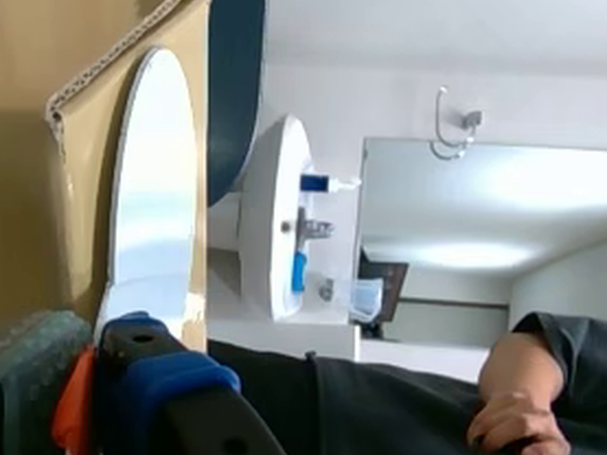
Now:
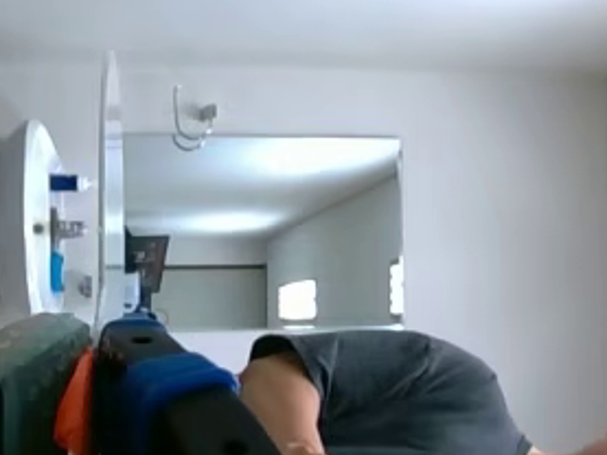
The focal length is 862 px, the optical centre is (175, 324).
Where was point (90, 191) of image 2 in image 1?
[342, 192]
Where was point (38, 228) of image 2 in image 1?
[285, 226]
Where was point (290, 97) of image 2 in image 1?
[564, 107]
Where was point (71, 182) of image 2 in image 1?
[321, 183]
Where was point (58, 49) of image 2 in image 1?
[321, 50]
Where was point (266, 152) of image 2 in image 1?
[531, 164]
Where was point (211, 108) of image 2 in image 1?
[475, 115]
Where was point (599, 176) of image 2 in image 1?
out of view
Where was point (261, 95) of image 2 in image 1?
[532, 103]
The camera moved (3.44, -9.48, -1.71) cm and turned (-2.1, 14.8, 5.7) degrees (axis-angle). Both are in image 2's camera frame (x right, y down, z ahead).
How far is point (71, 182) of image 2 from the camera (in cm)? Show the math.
In image 1: (321, 183)
Lens distortion: small
Corrected for the turn = (321, 183) rotated by (2.1, -14.8, -5.7) degrees = (81, 149)
Parallax in y = 149 − 182 = -33 px
Pixels from centre = 149 − 324 = -175 px
Depth = (focal length × move down − pixels from centre × move ahead) / parallax = (862 × (-9.48) − (-175) × (-1.71)) / (-33) = (-8171.76 − 299.25) / (-33) = -8471.01 / (-33) = 256.7 cm
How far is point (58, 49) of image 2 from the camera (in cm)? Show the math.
In image 1: (321, 50)
Lens distortion: small
Corrected for the turn = (321, 50) rotated by (2.1, -14.8, -5.7) degrees = (68, 14)
Parallax in y = 14 − 49 = -35 px
Pixels from centre = 14 − 324 = -310 px
Depth = (focal length × move down − pixels from centre × move ahead) / parallax = (862 × (-9.48) − (-310) × (-1.71)) / (-35) = (-8171.76 − 530.1) / (-35) = -8701.86 / (-35) = 248.6 cm
